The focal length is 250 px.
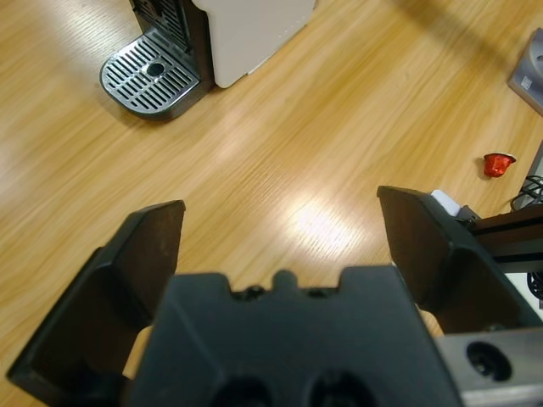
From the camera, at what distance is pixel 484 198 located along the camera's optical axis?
338mm

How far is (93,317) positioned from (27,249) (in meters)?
0.243

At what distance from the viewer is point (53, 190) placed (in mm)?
247

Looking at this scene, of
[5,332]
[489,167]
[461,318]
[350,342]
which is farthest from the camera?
[489,167]

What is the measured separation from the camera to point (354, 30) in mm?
362

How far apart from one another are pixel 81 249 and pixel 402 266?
10.86 inches

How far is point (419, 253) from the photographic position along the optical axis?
0.302 feet

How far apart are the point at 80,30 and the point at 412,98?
432mm

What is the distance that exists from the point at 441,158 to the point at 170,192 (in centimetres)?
34.9

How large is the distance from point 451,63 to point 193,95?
39.3 centimetres

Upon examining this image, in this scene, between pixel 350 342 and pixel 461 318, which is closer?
pixel 350 342

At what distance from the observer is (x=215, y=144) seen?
0.945 ft

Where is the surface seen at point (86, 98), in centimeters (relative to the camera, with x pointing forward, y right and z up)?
(27.2, -20.9, 13.2)

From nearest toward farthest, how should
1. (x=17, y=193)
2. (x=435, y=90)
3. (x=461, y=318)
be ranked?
1. (x=461, y=318)
2. (x=17, y=193)
3. (x=435, y=90)

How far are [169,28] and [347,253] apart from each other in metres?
0.286

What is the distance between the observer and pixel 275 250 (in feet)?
0.900

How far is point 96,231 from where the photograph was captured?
0.247 m

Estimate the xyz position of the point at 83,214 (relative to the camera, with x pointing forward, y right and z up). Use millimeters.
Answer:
(248, -191, 6)

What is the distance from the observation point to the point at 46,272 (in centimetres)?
23.1

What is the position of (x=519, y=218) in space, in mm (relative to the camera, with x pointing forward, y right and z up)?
(215, 211, 1)

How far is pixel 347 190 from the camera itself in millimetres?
305

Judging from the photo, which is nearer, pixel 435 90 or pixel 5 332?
pixel 5 332

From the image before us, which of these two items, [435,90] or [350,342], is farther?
[435,90]
